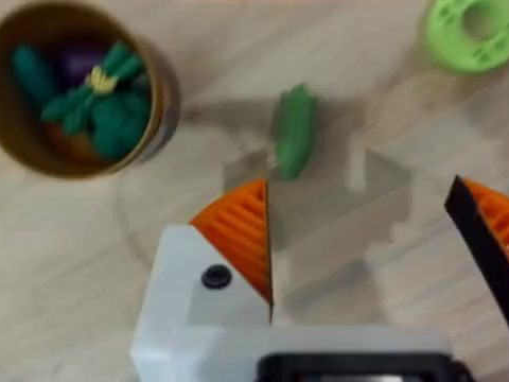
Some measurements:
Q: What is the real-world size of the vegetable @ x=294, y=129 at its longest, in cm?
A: 9.2 cm
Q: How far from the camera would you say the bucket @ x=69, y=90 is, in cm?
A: 35.9 cm
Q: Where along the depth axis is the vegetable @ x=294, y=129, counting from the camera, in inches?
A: 14.2 in
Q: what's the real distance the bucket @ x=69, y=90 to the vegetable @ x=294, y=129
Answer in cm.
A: 21.2 cm
